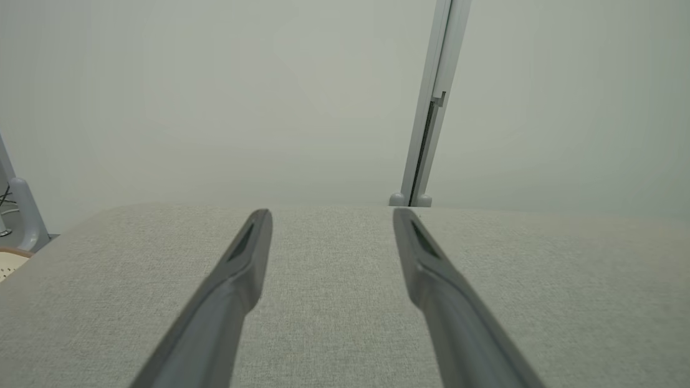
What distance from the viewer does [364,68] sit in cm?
68.2

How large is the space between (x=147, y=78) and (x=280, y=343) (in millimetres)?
678

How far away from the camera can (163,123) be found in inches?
27.53

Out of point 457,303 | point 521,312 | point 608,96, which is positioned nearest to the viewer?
point 457,303

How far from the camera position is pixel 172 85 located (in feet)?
2.183

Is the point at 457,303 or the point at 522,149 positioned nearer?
the point at 457,303

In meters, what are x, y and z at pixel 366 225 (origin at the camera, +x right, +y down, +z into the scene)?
(0.030, 0.043, 0.417)

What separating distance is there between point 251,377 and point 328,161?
1.979 feet

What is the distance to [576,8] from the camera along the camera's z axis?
25.57 inches

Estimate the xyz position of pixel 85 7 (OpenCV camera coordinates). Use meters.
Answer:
(-0.523, -0.379, 0.582)

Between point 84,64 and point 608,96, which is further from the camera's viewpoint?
point 608,96

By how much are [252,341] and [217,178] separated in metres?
0.612

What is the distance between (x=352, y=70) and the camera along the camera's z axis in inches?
26.85

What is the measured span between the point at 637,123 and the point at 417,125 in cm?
58.9

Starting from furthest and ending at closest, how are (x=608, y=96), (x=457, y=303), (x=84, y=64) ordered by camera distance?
(x=608, y=96) > (x=84, y=64) > (x=457, y=303)

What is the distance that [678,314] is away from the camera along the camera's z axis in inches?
11.54

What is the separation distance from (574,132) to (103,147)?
1.177 metres

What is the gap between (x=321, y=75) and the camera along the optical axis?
0.682 m

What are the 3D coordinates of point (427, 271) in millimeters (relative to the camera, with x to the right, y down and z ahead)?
(21, 20, 77)

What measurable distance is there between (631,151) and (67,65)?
4.605 ft

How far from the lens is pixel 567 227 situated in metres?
0.460

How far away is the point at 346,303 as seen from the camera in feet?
0.911
